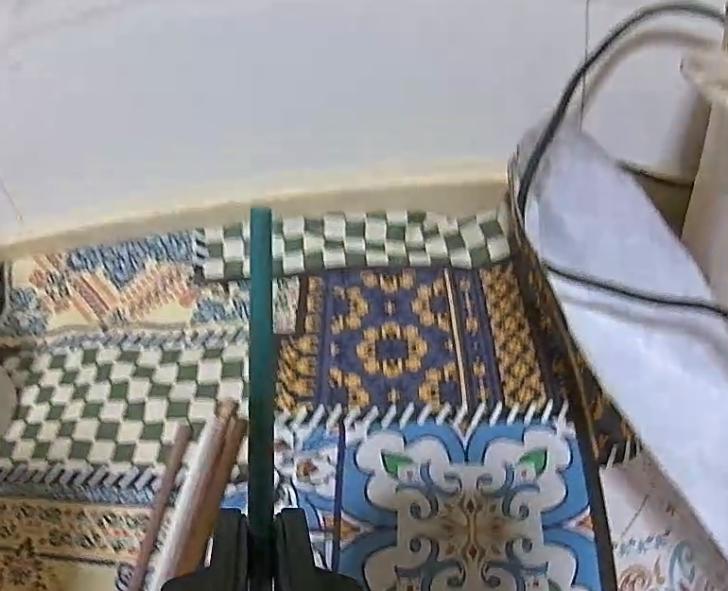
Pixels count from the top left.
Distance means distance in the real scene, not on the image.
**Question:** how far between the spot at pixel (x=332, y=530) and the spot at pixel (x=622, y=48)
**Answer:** 35.9 cm

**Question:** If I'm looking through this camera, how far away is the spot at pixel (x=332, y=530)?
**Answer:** 27.0 cm

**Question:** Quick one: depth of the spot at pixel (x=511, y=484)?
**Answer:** 28.5 cm

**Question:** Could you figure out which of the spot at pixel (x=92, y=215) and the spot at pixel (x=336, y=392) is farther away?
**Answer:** The spot at pixel (x=92, y=215)

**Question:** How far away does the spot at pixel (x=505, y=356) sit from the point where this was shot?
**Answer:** 34.6 cm

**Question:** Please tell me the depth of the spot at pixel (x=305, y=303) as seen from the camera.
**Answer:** 39.1 cm

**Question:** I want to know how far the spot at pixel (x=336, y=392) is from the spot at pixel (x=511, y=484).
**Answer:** 11.3 cm

